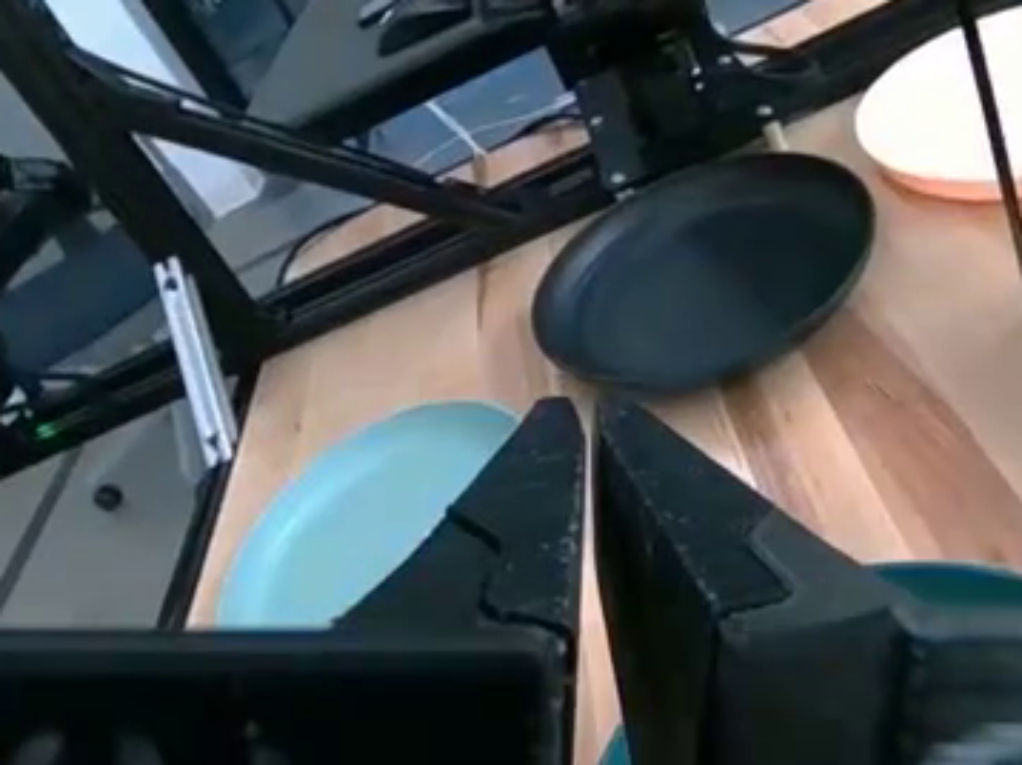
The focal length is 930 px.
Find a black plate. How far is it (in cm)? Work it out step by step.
Pixel: (709, 272)
Opposite edges: (550, 353), (867, 195)
Span in pixels = sqrt((867 - 550)**2 + (353 - 195)**2) = 354 px
Physical span ~ 19.1 cm
Distance = focal length * physical span / span in pixels = 930 * 19.1 / 354 = 50.2 cm
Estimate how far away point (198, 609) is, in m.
0.512
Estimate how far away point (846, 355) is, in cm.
44.6
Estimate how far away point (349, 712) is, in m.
0.036
